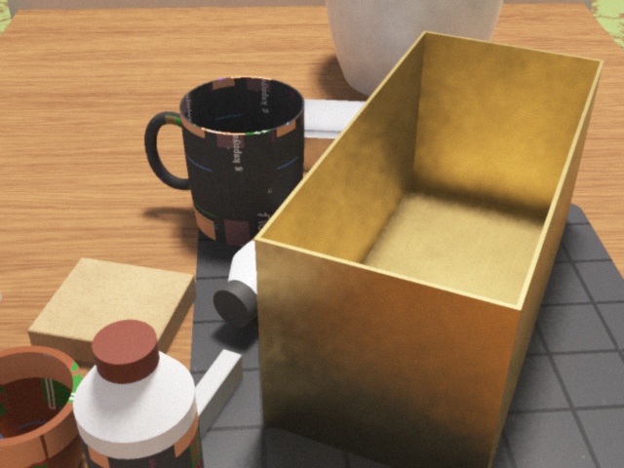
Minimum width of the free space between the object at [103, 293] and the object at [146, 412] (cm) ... 6
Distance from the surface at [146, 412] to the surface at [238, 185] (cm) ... 25
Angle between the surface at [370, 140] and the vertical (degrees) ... 0
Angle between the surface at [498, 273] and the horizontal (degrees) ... 0
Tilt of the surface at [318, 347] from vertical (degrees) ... 0
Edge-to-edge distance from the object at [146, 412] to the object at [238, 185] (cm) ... 20
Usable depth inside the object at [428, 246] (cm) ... 14
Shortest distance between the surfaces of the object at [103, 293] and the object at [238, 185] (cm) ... 6
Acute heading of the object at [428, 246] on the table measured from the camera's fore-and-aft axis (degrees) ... 23
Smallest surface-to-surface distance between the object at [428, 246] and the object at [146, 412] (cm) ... 5
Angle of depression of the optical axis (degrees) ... 36
